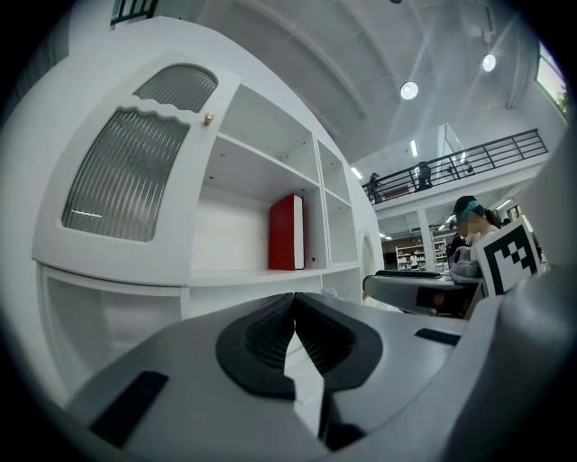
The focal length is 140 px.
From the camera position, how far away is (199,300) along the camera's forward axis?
0.359 metres

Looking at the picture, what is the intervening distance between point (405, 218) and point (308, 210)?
526.7 centimetres

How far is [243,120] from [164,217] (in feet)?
1.835

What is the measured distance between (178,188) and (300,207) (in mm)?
392

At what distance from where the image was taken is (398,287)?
4.14 inches

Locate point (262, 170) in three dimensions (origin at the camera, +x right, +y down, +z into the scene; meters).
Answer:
(-0.087, -0.182, 0.402)

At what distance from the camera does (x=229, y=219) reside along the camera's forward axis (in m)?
0.485

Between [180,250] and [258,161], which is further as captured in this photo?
[258,161]

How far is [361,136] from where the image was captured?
143.65 inches

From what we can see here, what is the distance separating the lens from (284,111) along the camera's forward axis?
0.469 meters

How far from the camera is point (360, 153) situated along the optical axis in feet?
13.450

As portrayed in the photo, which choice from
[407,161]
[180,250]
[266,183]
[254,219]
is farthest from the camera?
[407,161]

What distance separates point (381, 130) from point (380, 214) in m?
2.786

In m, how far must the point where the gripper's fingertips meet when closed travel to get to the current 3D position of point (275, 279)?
0.200

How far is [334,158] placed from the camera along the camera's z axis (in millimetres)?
741

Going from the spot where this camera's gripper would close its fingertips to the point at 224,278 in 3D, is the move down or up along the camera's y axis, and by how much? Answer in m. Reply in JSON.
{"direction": "down", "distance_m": 0.036}

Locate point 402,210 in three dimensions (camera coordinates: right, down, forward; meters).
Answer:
(3.534, -0.580, 3.577)

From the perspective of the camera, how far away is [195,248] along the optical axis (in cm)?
38.6

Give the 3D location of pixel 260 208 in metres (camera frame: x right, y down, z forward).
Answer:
(-0.135, -0.089, 0.589)

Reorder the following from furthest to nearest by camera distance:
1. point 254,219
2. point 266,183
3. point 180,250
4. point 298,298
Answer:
1. point 254,219
2. point 266,183
3. point 180,250
4. point 298,298

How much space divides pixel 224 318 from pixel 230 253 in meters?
0.436

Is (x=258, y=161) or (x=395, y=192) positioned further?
(x=395, y=192)

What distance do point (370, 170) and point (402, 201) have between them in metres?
1.692

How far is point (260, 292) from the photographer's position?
511mm

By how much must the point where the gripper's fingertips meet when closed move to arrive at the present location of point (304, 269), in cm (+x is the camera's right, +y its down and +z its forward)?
(4.1, 9.2, 36.8)

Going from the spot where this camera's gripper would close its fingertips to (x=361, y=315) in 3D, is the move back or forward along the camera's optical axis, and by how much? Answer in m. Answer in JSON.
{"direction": "back", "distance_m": 0.042}

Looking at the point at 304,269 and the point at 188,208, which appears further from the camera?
the point at 304,269
